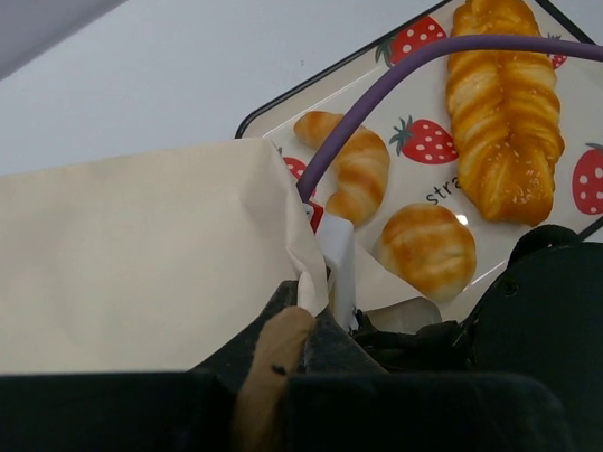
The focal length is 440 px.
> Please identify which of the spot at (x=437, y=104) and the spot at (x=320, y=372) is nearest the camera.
spot at (x=320, y=372)
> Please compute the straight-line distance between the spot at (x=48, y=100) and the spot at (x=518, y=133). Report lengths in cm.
45.3
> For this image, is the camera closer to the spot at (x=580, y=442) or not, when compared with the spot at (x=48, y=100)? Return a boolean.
True
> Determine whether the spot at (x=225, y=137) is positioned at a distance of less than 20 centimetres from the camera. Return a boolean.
False
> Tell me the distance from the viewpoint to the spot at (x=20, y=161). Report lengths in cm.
43.2
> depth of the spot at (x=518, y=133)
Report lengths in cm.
36.9
